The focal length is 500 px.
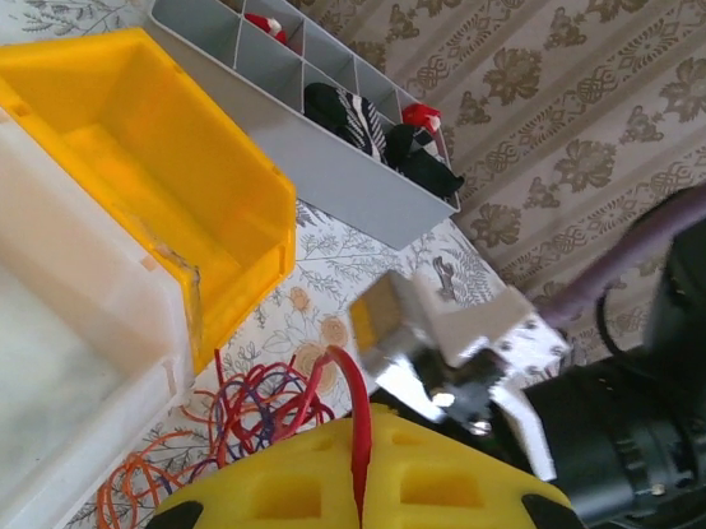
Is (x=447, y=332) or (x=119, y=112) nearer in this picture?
(x=447, y=332)

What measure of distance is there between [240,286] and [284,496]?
237mm

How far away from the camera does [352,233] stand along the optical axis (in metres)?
0.483

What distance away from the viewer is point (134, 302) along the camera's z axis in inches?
9.20

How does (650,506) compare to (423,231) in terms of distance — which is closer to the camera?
(650,506)

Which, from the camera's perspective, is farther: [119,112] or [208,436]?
[119,112]

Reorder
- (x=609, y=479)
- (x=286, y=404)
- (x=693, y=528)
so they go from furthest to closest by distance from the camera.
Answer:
(x=693, y=528), (x=286, y=404), (x=609, y=479)

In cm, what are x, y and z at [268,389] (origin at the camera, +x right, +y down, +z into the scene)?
(-5.6, 8.2, 32.8)

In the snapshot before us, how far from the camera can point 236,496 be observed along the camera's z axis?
2.59 inches

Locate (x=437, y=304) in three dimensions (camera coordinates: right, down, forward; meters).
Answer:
(0.027, 0.013, 0.161)

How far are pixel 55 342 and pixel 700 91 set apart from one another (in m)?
0.635

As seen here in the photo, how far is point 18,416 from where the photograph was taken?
0.227 m

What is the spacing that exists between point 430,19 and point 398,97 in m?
0.153

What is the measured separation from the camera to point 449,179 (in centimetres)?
46.6

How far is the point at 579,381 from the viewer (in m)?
0.200

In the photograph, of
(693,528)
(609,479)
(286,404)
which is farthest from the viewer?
(693,528)

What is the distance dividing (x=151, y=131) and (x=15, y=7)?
0.143m

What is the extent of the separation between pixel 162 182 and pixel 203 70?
83mm

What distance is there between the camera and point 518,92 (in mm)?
600

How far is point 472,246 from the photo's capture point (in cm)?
64.7

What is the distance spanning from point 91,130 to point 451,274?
38.8 centimetres

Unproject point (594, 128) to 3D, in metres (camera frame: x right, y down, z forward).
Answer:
(0.285, -0.161, 0.582)

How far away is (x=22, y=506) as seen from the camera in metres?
0.178
